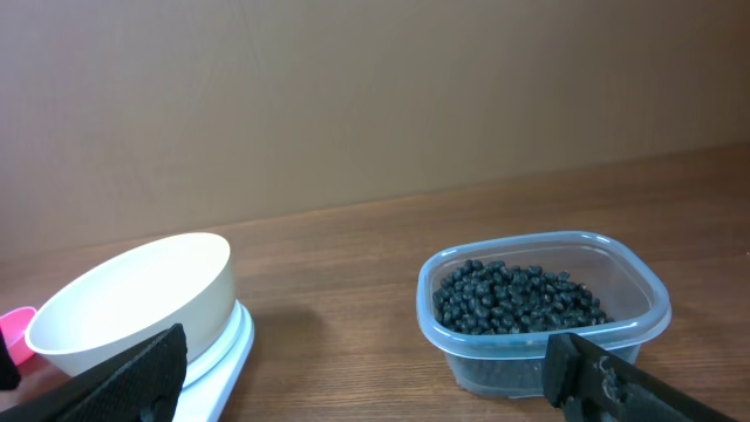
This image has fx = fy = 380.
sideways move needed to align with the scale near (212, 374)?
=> Seen from the wrist camera, the scale near (212, 374) is offset from the fingertips by 5.4 in to the left.
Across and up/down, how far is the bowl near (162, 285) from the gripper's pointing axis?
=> To center the bowl near (162, 285) on the tool axis, the gripper moves 8.9 in to the left and 6.7 in down.
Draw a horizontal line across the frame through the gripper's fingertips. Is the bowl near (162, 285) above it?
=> Yep.
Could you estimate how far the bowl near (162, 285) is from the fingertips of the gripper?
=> Right now, the bowl near (162, 285) is 15.2 in from the gripper tips.
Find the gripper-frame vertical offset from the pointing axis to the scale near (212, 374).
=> The up/down move of the end effector in its own frame that lines it up with the scale near (212, 374) is 7.5 in down.
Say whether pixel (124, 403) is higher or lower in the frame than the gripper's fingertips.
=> Pixel (124, 403) is lower in the frame.
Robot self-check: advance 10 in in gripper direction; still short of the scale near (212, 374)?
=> nope
